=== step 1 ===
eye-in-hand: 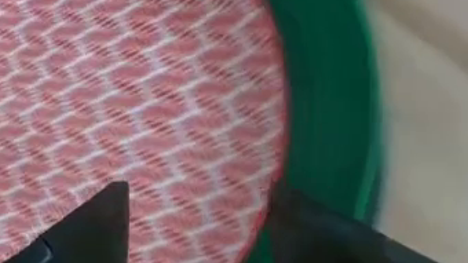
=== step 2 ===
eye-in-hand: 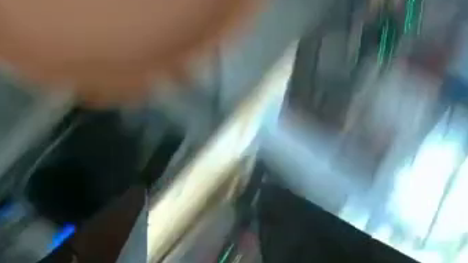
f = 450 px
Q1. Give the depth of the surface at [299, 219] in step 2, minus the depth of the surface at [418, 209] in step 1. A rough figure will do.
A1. -102 mm.

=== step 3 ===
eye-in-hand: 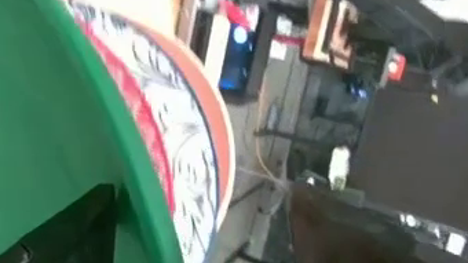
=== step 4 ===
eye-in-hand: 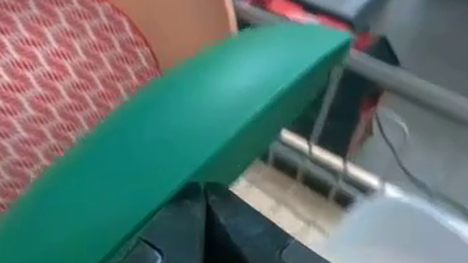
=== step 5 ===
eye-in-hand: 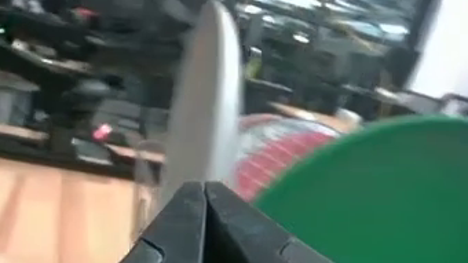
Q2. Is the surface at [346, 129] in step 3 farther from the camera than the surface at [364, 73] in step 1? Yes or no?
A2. Yes.

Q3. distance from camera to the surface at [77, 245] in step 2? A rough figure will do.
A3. 69 mm.

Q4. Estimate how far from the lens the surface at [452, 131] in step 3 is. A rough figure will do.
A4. 3832 mm.

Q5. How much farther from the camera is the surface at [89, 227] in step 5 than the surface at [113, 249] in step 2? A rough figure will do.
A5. 474 mm.

